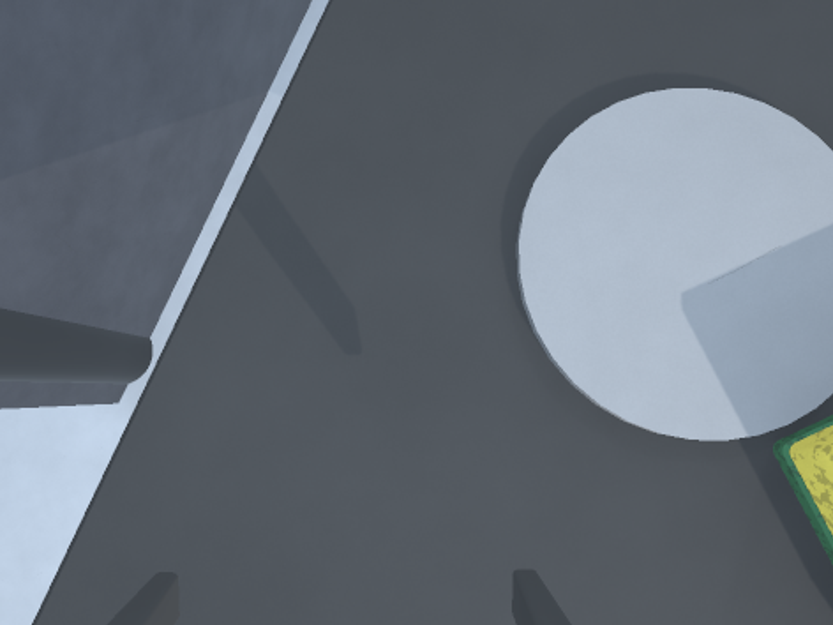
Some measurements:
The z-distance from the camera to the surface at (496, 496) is 15.9 centimetres.
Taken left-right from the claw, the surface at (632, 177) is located 8.1 centimetres to the right.
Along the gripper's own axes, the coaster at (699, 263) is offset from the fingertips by 9.9 centimetres to the right, 7.2 centimetres up and 4.5 centimetres forward.
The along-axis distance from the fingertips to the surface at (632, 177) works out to 5.1 centimetres.
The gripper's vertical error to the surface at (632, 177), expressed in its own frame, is 9.8 centimetres up.
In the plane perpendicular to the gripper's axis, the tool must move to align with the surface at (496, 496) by 4.0 centimetres to the right and 0.6 centimetres up.
